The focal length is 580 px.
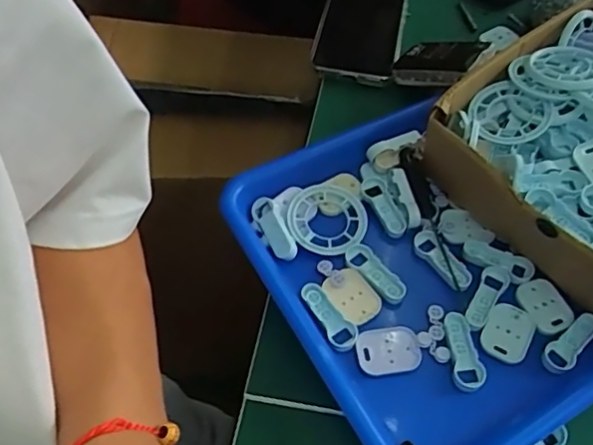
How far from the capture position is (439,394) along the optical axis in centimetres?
35.2

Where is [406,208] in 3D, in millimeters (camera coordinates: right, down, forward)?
(80, -11, 423)

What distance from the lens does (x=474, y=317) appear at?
0.378 metres

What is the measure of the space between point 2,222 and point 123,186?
0.289 feet

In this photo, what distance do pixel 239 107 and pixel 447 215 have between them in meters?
0.443

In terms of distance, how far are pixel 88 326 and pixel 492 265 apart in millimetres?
264

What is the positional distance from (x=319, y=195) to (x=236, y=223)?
0.067 meters

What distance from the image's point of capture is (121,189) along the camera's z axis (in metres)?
0.295

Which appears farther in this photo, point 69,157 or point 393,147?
point 393,147

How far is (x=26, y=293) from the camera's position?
0.748 ft

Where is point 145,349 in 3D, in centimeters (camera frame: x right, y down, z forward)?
(-7.3, 6.1, 28.6)

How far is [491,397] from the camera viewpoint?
1.138 feet

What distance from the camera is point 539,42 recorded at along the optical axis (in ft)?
1.404

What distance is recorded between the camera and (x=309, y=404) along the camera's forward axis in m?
0.354

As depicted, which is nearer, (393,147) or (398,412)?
(398,412)

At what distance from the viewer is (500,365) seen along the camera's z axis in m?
0.362

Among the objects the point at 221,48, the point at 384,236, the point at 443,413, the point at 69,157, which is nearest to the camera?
the point at 69,157

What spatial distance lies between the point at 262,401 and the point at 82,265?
0.452 feet

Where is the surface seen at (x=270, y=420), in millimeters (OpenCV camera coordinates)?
(-15, 120, 354)

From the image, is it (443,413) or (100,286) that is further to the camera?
(443,413)

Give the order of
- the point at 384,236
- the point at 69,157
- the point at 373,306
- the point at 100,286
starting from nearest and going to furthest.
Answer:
the point at 69,157 < the point at 100,286 < the point at 373,306 < the point at 384,236

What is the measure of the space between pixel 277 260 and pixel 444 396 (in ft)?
0.465

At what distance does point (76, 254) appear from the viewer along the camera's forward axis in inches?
11.62
